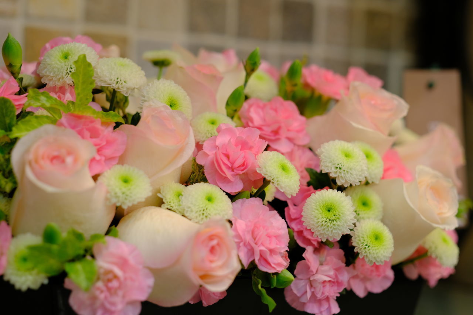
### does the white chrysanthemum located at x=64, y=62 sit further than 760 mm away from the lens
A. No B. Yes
A. No

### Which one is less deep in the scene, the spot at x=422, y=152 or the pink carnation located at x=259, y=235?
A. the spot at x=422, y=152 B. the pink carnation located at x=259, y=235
B. the pink carnation located at x=259, y=235

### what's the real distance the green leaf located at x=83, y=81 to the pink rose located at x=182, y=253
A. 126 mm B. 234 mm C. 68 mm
A. 126 mm

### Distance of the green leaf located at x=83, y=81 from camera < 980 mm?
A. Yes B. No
A. Yes

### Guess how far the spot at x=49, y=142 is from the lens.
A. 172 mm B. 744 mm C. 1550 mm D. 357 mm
D. 357 mm

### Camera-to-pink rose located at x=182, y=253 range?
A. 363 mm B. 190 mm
A. 363 mm

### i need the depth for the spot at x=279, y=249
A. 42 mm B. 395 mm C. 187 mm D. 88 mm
B. 395 mm

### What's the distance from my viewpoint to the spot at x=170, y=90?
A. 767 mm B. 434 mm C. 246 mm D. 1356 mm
B. 434 mm

